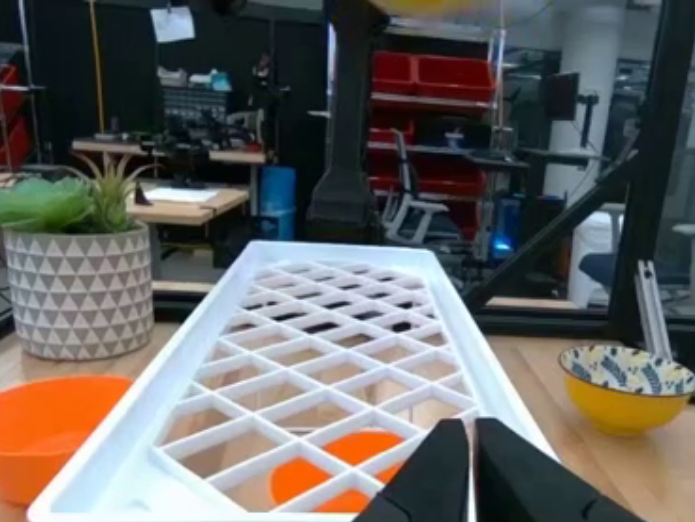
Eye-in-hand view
left or right the orange bowl @ (25, 430)	left
tool tip to the orange bowl @ (25, 430) along axis	29 cm
